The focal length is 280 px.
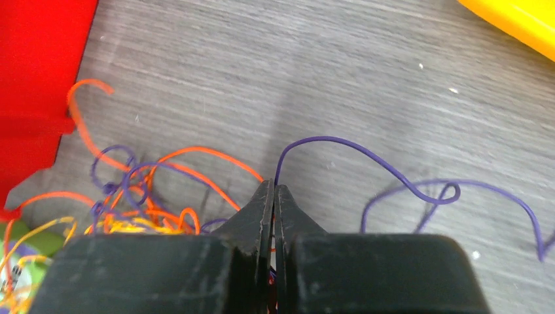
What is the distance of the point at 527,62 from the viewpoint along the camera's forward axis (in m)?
0.144

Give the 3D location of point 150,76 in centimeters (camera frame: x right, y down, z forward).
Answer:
(-7.7, -4.9, 16.8)

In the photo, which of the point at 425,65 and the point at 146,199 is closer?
the point at 425,65

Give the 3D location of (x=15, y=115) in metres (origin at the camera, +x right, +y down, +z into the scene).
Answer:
(-0.127, -0.020, 0.135)

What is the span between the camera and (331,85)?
0.157 metres

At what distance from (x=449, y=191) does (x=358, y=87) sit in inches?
2.96

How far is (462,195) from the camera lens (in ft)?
0.502

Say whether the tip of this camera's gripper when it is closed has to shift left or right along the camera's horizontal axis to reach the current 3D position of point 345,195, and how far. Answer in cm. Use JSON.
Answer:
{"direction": "right", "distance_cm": 4.0}

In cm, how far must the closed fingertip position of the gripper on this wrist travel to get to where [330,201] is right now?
3.5

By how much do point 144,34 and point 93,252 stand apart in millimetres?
168

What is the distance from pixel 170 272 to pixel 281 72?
14.2 cm

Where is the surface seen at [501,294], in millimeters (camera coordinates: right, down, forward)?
(122, 76, 155)

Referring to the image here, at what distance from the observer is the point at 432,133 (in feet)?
0.500

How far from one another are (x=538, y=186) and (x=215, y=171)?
0.176 m

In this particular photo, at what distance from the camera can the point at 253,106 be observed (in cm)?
16.2

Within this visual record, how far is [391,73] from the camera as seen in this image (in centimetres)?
15.2

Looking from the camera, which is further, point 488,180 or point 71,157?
point 71,157

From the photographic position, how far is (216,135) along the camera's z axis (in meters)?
0.166

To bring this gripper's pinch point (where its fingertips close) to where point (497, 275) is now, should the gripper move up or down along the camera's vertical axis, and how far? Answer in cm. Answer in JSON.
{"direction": "down", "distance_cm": 4.8}

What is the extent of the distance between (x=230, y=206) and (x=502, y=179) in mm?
151

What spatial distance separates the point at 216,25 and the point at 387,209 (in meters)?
0.143

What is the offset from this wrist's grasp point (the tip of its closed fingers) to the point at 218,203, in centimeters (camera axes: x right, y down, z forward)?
(-3.3, 1.1, 2.0)

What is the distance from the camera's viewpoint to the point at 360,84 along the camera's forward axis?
155 mm

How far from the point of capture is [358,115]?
156 mm

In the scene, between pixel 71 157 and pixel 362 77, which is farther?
pixel 71 157
